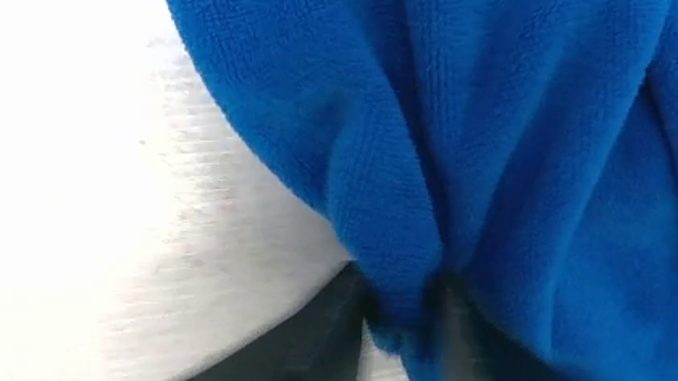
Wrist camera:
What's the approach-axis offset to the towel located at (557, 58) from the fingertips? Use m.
0.040 metres
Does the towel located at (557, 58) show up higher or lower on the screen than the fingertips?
higher
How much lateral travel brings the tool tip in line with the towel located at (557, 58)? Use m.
right by 0.036 metres
